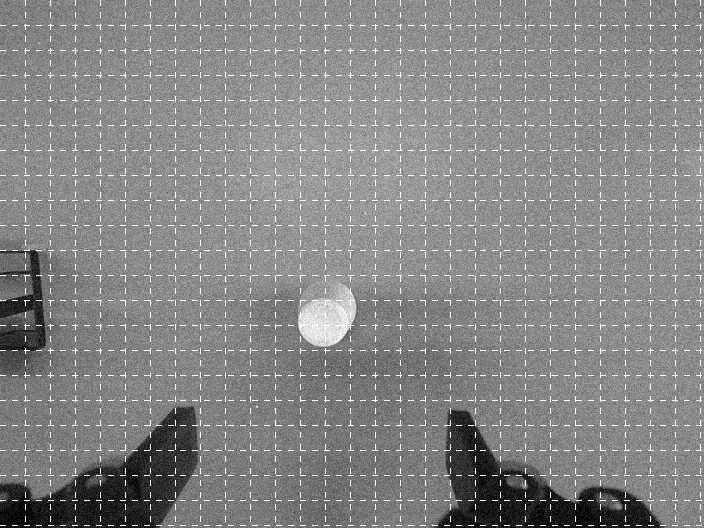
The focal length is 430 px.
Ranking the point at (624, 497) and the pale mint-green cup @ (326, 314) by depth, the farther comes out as the pale mint-green cup @ (326, 314).
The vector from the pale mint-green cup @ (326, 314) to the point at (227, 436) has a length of 10 in.
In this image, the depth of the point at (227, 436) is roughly 23 in.
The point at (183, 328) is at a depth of 22 in.
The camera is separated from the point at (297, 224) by 22 in.
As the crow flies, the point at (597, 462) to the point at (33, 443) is 31 in.
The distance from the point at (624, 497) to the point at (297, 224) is 19 in.
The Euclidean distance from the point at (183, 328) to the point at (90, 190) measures 8 in.
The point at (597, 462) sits 23 in from the camera.
